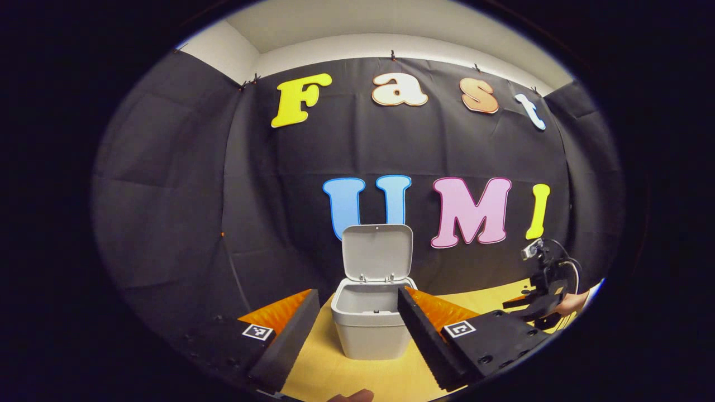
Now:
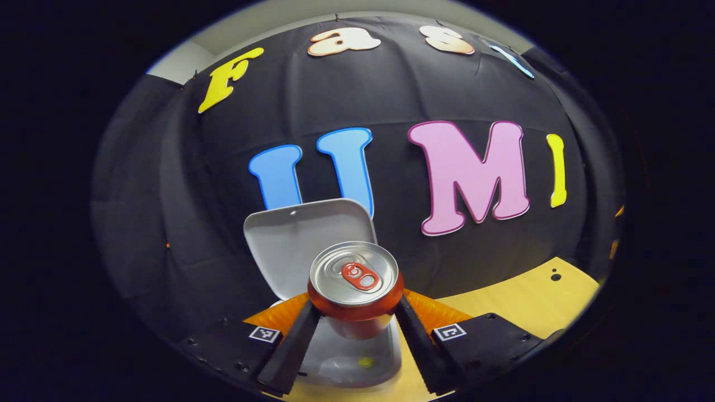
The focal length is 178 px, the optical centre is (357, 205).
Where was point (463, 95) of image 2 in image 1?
[475, 157]
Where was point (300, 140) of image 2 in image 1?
[364, 177]
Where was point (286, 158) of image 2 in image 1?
[353, 187]
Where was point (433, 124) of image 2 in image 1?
[449, 179]
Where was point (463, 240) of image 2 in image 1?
[456, 253]
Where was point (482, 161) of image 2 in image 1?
[476, 205]
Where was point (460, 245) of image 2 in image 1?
[454, 256]
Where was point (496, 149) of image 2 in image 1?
[487, 198]
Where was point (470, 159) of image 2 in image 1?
[468, 203]
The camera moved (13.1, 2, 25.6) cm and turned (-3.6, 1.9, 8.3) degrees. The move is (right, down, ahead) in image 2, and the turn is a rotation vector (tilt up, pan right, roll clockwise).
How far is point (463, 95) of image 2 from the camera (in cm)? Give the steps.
In image 1: (475, 157)
Lens distortion: too large to triangulate
Depth by eye ≈ 34.3 cm
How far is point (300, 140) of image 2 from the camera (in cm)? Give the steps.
In image 1: (364, 177)
Lens distortion: too large to triangulate
Depth by eye ≈ 41.0 cm
